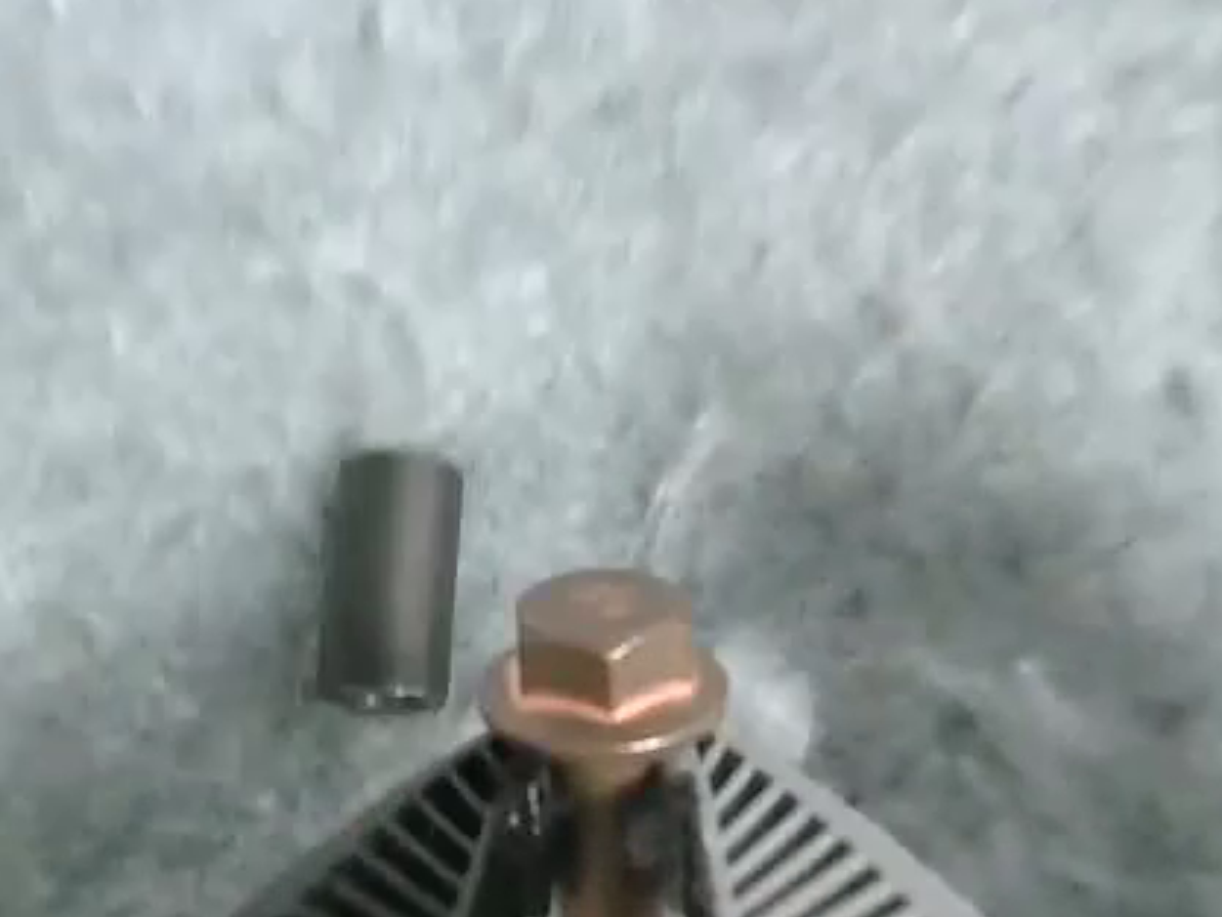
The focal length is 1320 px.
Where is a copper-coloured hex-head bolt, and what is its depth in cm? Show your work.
Pixel: (608, 678)
Edge pixels: (509, 656), (724, 680)
Size in the image = √((724 - 509)² + (680 - 656)²) = 216 px
True size ≈ 1.9 cm
Distance = focal length × true size / size in the image = 1320 × 1.9 / 216 = 11.6 cm
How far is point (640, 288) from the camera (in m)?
0.223
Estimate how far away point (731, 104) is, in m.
0.236
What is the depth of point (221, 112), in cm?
23.1
